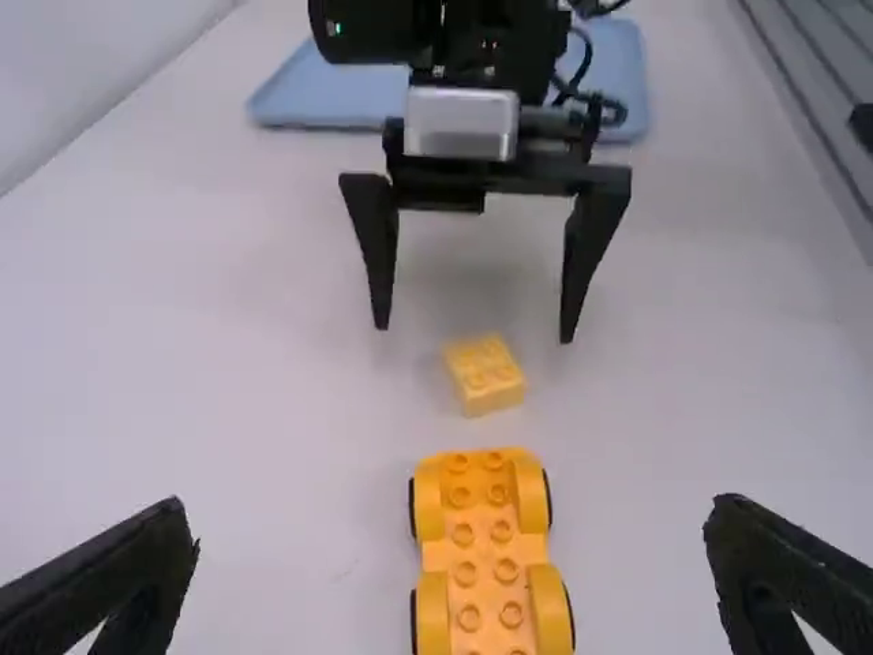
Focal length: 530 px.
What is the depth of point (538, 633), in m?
0.190
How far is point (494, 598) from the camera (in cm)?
20.5
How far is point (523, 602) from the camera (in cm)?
20.3
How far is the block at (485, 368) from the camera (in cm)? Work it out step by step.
True size ≈ 4.2 cm
Edges: (476, 339), (498, 410)
Size in the image = √((498 - 476)² + (410 - 339)²) = 74 px
Distance = focal length · true size / size in the image = 530 · 4.2 / 74 = 30.1 cm
